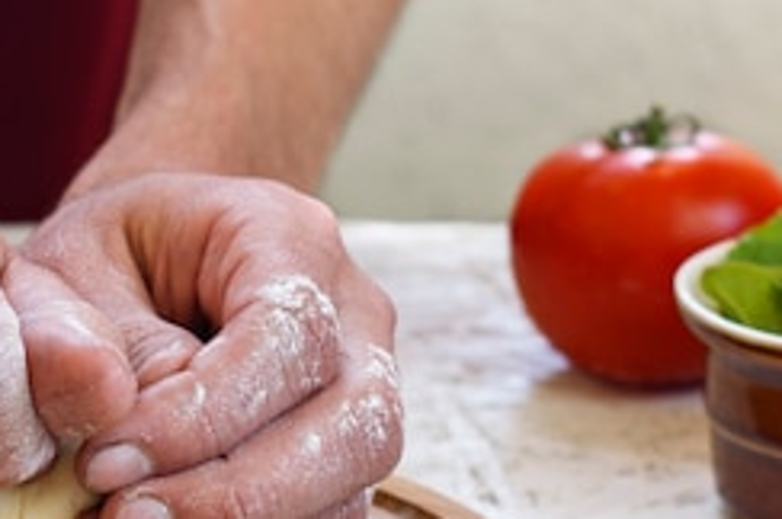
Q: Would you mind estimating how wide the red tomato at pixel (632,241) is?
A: For the red tomato at pixel (632,241), the width is 8 centimeters.
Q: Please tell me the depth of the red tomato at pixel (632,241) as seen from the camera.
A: Relative to the camera, the red tomato at pixel (632,241) sits at a depth of 130 centimeters.
